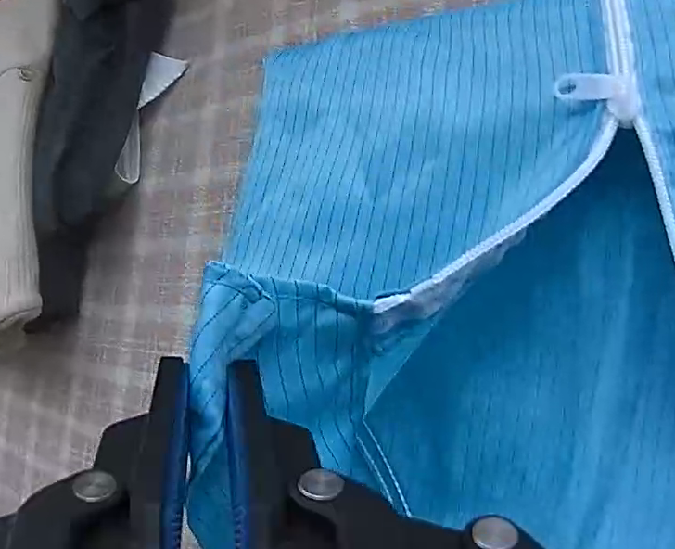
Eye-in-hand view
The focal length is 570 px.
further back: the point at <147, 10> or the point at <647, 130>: The point at <147, 10>.
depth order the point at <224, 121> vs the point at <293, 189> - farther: The point at <224, 121>.
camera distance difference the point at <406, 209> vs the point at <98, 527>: 0.127 m.
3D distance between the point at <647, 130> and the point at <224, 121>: 0.226 m.
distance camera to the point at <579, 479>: 0.157 m.
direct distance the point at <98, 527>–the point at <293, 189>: 0.169 m.
